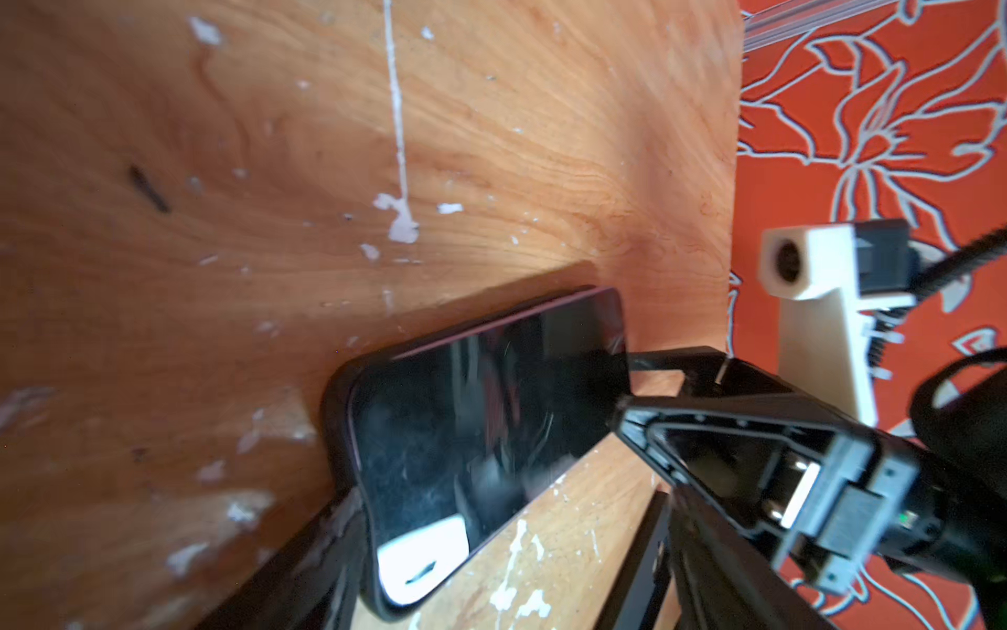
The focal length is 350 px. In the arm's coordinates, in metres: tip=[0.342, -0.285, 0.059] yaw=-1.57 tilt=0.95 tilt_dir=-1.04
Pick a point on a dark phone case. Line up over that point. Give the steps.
Dark phone case: at (344, 462)
Going straight down, the gripper lands at: (442, 474)
Error right in the image ≈ -0.028 m
Error up in the image ≈ 0.012 m
Image right, in the arm's axes = (cos(yaw), sin(yaw)) = (cos(-1.57), sin(-1.57)) = (0.001, -1.000)
Image up, in the arm's axes = (-sin(yaw), cos(yaw)) = (1.000, 0.001)
Move = error right * image right + error up * image up = -0.028 * (0.001, -1.000) + 0.012 * (1.000, 0.001) = (0.012, 0.028) m
New position = tip + move = (0.342, -0.285) + (0.012, 0.028) = (0.354, -0.257) m
Distance to move = sqrt(0.012^2 + 0.028^2) = 0.030 m
Lined up before moving (within 0.02 m)? 0.030 >= 0.02, so no
